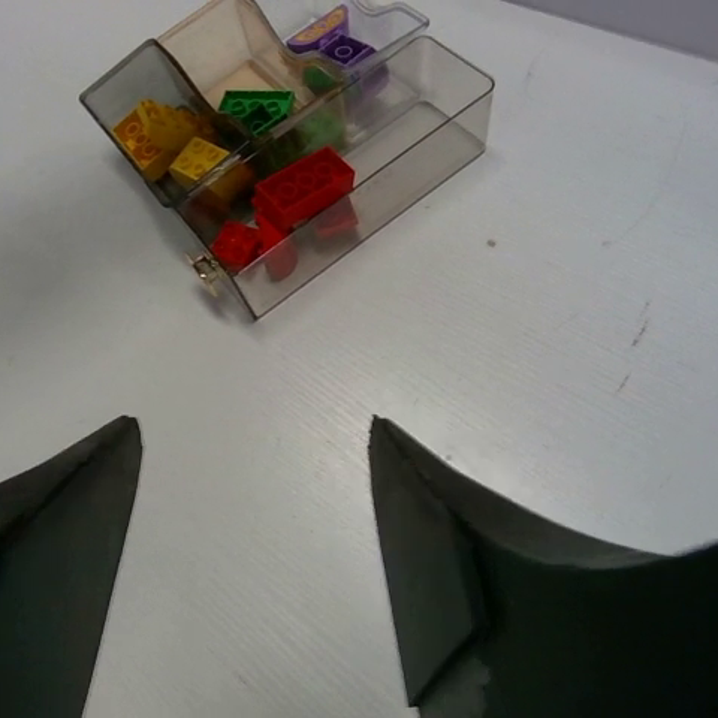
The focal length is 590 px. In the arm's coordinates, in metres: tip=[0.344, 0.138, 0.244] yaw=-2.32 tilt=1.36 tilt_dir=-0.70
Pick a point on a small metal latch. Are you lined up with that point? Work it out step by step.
Small metal latch: at (207, 268)
Spot straight below the gripper: (355, 563)
Error right in the picture: about -0.091 m
Error up in the picture: about 0.196 m
Picture right, in the arm's axes = (cos(yaw), sin(yaw)) = (cos(-2.32), sin(-2.32)) = (-0.681, -0.732)
Picture up, in the arm's axes = (-sin(yaw), cos(yaw)) = (0.732, -0.681)
Move = error right * picture right + error up * picture up = -0.091 * (-0.681, -0.732) + 0.196 * (0.732, -0.681) = (0.205, -0.067) m
Goal = tip + move = (0.344, 0.138) + (0.205, -0.067) = (0.549, 0.071) m
Distance to move = sqrt(0.205^2 + (-0.067)^2) = 0.216 m
Lined up (within 0.02 m)? 0.216 >= 0.02, so no
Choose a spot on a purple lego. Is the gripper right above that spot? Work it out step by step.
Purple lego: at (310, 38)
Spot straight below the gripper: (355, 563)
Error right in the picture: about -0.010 m
Error up in the picture: about 0.404 m
Picture right, in the arm's axes = (cos(yaw), sin(yaw)) = (cos(-2.32), sin(-2.32)) = (-0.681, -0.732)
Picture up, in the arm's axes = (-sin(yaw), cos(yaw)) = (0.732, -0.681)
Move = error right * picture right + error up * picture up = -0.010 * (-0.681, -0.732) + 0.404 * (0.732, -0.681) = (0.303, -0.268) m
Goal = tip + move = (0.344, 0.138) + (0.303, -0.268) = (0.647, -0.130) m
Distance to move = sqrt(0.303^2 + (-0.268)^2) = 0.405 m
Lined up (within 0.02 m)? 0.405 >= 0.02, so no
